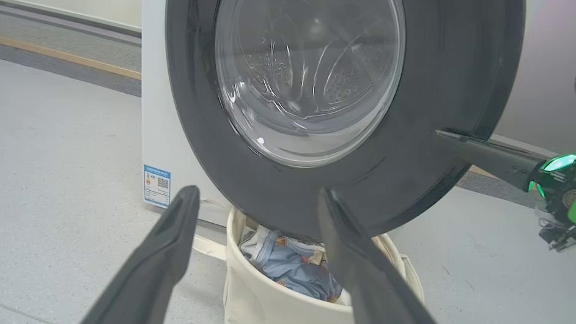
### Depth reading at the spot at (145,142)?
64.9 cm, roughly.

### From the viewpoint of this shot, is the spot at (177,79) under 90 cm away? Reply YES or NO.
YES.

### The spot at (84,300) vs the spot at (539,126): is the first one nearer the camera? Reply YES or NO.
YES.

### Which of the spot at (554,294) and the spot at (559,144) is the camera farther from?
Probably the spot at (559,144).

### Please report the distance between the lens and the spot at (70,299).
The depth is 54.6 cm.

